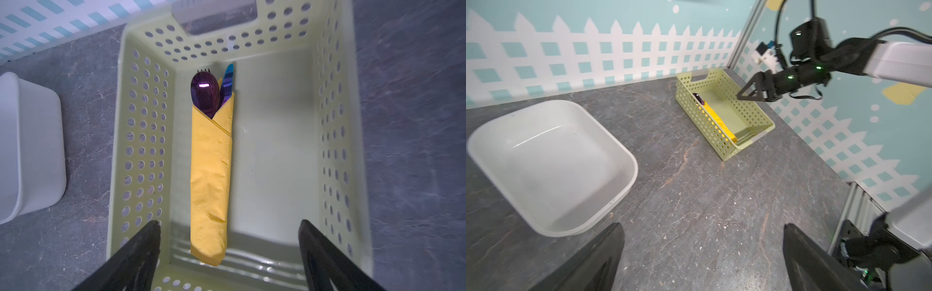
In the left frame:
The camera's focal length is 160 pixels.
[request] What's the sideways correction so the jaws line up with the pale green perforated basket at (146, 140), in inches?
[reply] Left by 3.9 inches.
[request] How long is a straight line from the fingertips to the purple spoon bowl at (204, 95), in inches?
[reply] Around 6.1 inches.
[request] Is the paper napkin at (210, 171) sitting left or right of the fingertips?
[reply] Left.
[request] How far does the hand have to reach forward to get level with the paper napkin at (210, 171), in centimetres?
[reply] Around 10.1 centimetres.
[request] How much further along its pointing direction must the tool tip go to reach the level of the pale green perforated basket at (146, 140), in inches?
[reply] Around 4.6 inches.
